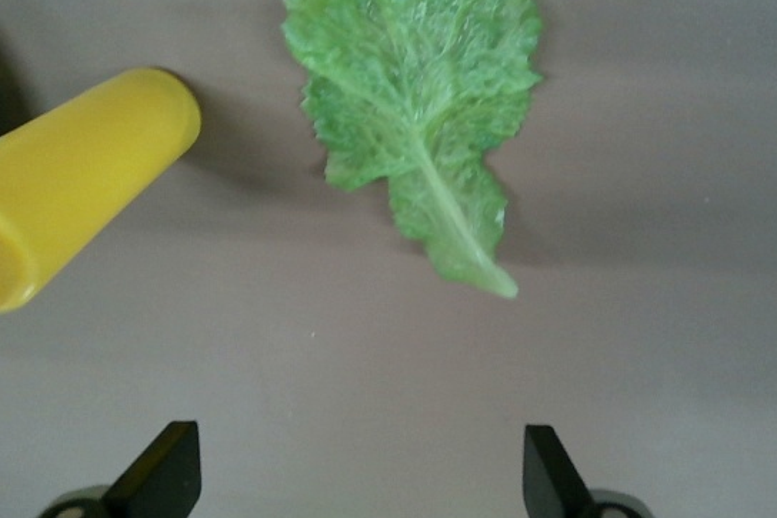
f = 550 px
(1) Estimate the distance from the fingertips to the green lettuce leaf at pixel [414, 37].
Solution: around 168 mm
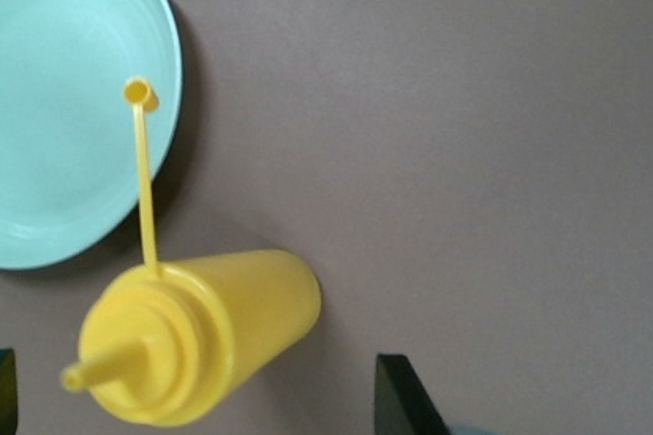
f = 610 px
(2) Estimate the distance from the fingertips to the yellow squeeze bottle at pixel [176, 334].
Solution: around 11 mm
